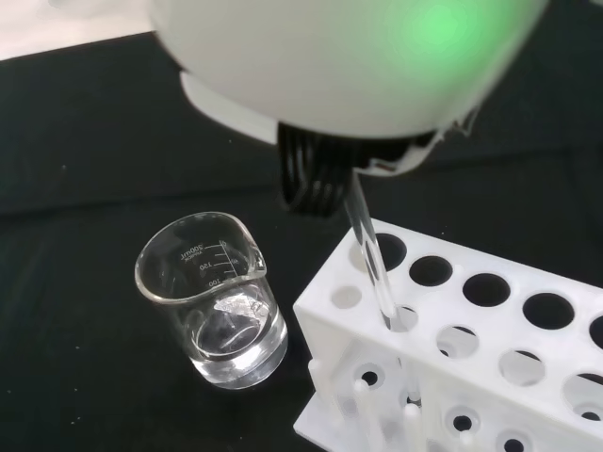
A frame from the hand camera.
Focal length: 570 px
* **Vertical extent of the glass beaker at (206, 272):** 10 centimetres
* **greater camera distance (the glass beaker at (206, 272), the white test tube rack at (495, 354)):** the glass beaker
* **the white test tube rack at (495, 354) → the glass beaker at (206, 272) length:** 19 centimetres
